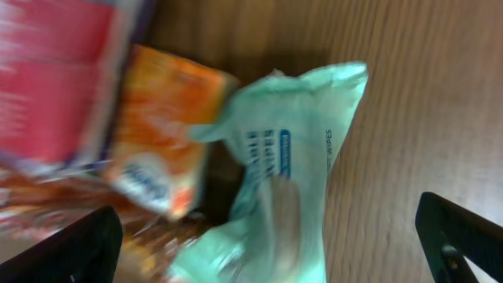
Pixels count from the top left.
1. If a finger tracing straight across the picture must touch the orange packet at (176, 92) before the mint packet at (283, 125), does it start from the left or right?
left
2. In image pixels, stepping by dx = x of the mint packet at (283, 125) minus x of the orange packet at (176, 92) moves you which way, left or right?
right
